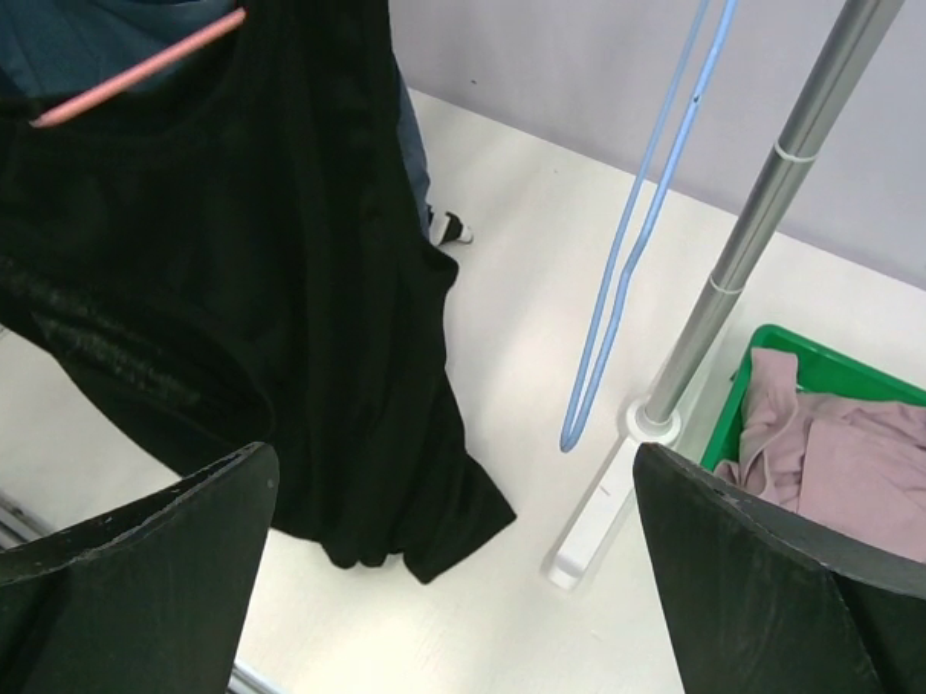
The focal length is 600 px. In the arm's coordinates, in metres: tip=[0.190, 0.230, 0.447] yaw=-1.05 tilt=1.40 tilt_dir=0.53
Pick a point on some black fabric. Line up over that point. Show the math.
Black fabric: at (210, 245)
Going straight down, the gripper lands at: (464, 642)
Error right in the image ≈ -0.121 m
Error up in the image ≈ 0.140 m
Image right, in the arm's axes = (cos(yaw), sin(yaw)) = (cos(-1.05), sin(-1.05)) = (0.498, -0.867)
Image up, in the arm's axes = (-sin(yaw), cos(yaw)) = (0.867, 0.498)
Move = error right × image right + error up × image up = -0.121 × (0.498, -0.867) + 0.140 × (0.867, 0.498) = (0.061, 0.175) m
Target = tip + move = (0.190, 0.230) + (0.061, 0.175) = (0.251, 0.405) m
Distance to move = √(0.061² + 0.175²) = 0.185 m
Lined up before moving (within 0.02 m)? 0.185 ≥ 0.02, so no
